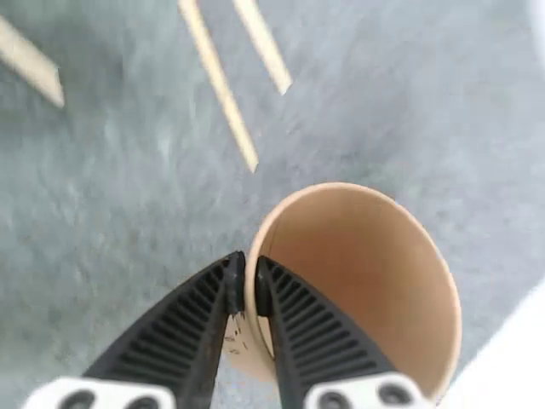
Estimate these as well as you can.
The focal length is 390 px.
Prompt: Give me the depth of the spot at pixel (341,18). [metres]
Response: 0.314 m

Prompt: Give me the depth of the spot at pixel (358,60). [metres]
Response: 0.329 m

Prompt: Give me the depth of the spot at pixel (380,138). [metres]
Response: 0.357 m

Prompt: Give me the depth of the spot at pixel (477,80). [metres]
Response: 0.394 m

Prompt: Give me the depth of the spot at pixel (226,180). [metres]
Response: 0.299 m

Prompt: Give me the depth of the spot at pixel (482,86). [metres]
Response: 0.399 m

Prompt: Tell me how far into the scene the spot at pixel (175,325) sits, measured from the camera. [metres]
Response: 0.098 m

